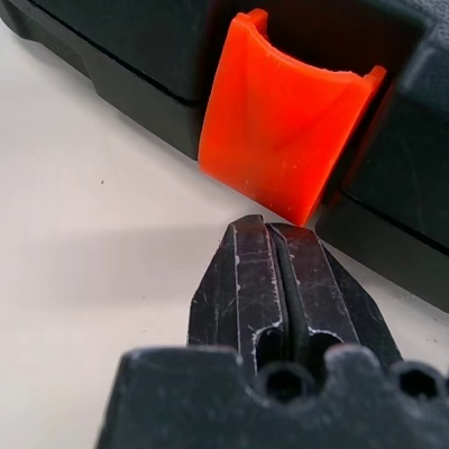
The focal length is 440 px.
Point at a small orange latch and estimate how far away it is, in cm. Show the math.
Pixel: (283, 118)
Edge pixels: (212, 82), (343, 147)
Apparent size = sqrt((343 - 212)**2 + (147 - 82)**2) = 146 px
Physical size ~ 2.6 cm
Distance from the camera = focal length * physical size / apparent size = 440 * 2.6 / 146 = 7.8 cm
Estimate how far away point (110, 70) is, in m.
0.11
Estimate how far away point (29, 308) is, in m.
0.10
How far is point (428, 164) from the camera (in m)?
0.07
